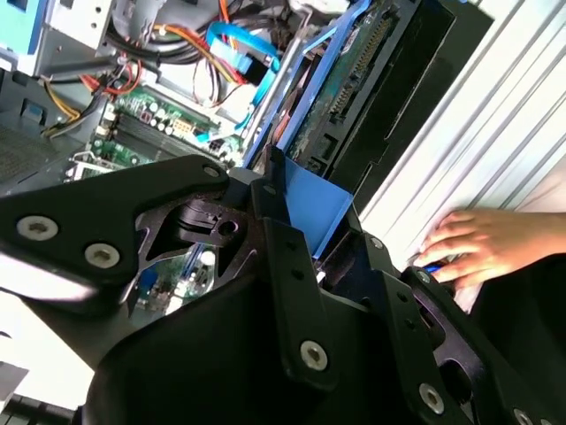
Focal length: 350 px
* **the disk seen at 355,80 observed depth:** 13.6 centimeters
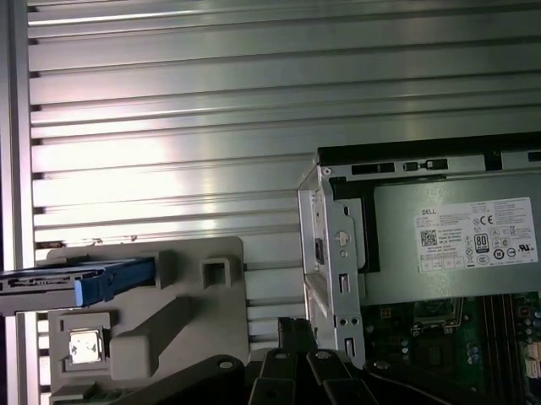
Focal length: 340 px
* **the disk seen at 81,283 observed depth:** 20.9 centimeters
